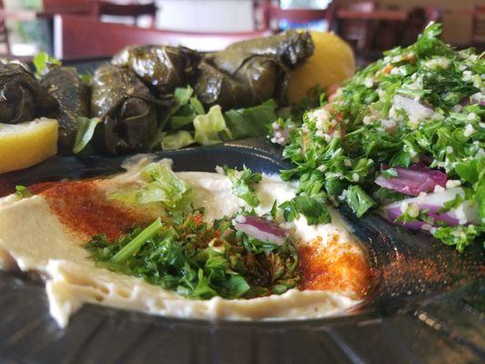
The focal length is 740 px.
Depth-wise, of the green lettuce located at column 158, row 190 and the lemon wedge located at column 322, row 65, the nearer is the green lettuce.
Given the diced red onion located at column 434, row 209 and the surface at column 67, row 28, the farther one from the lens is the surface at column 67, row 28.
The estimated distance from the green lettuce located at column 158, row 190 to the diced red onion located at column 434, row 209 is 86 mm.
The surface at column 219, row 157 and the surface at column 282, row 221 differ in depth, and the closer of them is the surface at column 282, row 221.
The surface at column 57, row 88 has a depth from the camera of 274 mm.
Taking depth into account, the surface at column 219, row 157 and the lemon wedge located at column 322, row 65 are 87 mm apart.
